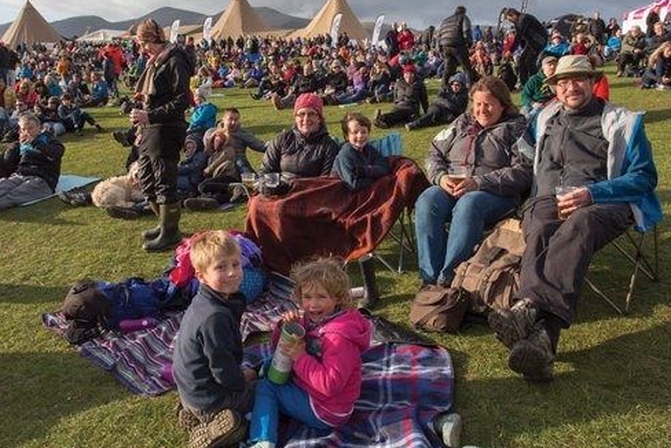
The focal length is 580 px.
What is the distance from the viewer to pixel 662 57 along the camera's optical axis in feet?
48.1

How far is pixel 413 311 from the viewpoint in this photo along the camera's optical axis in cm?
441

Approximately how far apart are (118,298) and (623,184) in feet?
12.6

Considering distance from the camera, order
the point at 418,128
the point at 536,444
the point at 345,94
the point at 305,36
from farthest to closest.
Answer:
the point at 305,36 → the point at 345,94 → the point at 418,128 → the point at 536,444

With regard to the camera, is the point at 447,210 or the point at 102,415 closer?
the point at 102,415

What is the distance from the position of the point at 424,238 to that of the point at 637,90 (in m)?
13.0

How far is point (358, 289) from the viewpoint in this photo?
16.4ft

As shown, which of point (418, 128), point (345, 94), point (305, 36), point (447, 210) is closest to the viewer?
point (447, 210)

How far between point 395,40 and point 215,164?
18.4 m

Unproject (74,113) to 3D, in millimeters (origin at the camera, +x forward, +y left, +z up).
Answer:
(14270, 6623, 2815)

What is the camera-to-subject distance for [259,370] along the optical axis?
3.65 metres

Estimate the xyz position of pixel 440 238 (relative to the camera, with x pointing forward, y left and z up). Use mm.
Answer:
(4747, -829, -112)

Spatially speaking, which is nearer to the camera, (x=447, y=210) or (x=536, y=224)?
(x=536, y=224)

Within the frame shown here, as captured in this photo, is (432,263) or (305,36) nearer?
(432,263)

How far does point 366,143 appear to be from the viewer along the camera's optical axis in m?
5.28

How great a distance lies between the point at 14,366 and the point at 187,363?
5.72ft

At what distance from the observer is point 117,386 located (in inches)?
146

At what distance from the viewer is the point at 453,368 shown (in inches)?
148

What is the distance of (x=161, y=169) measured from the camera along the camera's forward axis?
608 centimetres

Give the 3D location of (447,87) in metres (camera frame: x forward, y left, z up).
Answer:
(13.44, -2.52, 3.11)

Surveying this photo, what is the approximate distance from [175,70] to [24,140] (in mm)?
4049

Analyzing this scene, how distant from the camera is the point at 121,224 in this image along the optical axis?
281 inches

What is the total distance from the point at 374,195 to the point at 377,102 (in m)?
12.5
